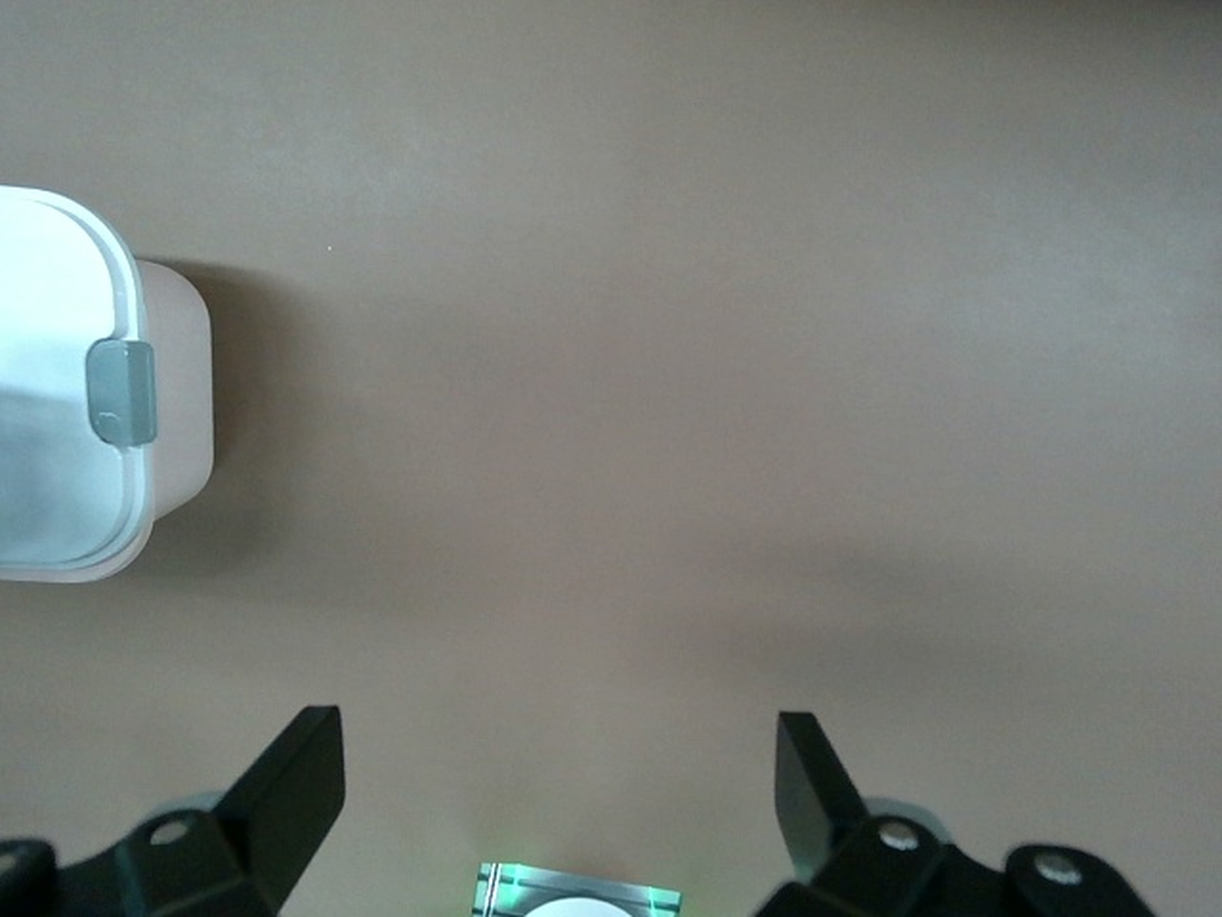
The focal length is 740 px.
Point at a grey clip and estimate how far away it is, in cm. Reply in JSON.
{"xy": [121, 392], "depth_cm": 44.8}
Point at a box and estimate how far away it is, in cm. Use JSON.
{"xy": [77, 383], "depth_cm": 44.6}
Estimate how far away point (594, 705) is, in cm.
66.4
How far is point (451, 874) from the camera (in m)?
0.70
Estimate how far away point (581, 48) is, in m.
0.55
